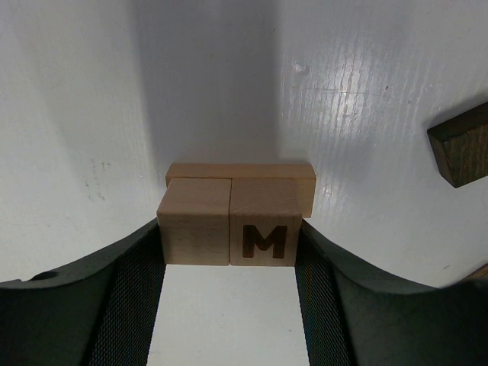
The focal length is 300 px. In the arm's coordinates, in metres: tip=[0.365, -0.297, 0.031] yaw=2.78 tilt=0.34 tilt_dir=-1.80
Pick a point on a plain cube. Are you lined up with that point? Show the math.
Plain cube: pixel (194, 223)
Spot straight below the gripper: (231, 220)
Gap right in the picture ≈ -0.013 m
Gap up in the picture ≈ 0.014 m
Picture right, in the arm's axes = (cos(yaw), sin(yaw)) = (cos(2.78), sin(2.78)) = (-0.935, 0.354)
Picture up, in the arm's axes = (-sin(yaw), cos(yaw)) = (-0.354, -0.935)
Move = gap right × picture right + gap up × picture up = -0.013 × (-0.935, 0.354) + 0.014 × (-0.354, -0.935) = (0.007, -0.018) m
Target = tip + move = (0.365, -0.297) + (0.007, -0.018) = (0.372, -0.315) m
Distance to move = √(0.007² + (-0.018)²) = 0.019 m
Lined up (within 0.02 m)? 0.019 < 0.02, so yes
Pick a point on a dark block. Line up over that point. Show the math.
Dark block: pixel (461, 146)
Spot straight below the gripper: (231, 220)
Gap right in the picture ≈ 0.105 m
Gap up in the picture ≈ 0.039 m
Picture right, in the arm's axes = (cos(yaw), sin(yaw)) = (cos(2.78), sin(2.78)) = (-0.935, 0.354)
Picture up, in the arm's axes = (-sin(yaw), cos(yaw)) = (-0.354, -0.935)
Move = gap right × picture right + gap up × picture up = 0.105 × (-0.935, 0.354) + 0.039 × (-0.354, -0.935) = (-0.112, 0.001) m
Target = tip + move = (0.365, -0.297) + (-0.112, 0.001) = (0.253, -0.296) m
Distance to move = √((-0.112)² + 0.001²) = 0.112 m
Lined up before the move (within 0.02 m)? 0.112 ≥ 0.02, so no
